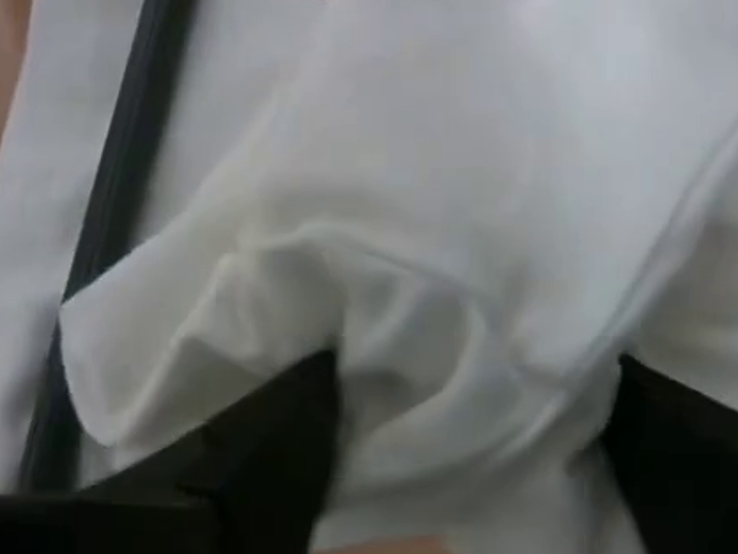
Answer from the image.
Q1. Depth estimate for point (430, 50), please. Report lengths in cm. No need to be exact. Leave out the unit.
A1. 11

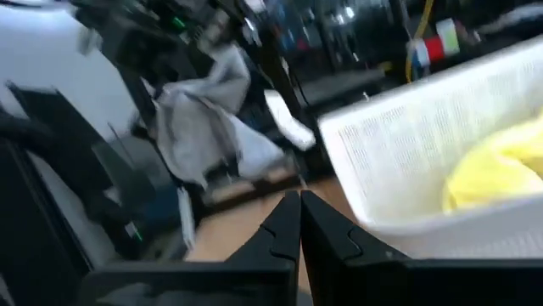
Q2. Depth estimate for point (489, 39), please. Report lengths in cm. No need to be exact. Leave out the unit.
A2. 220

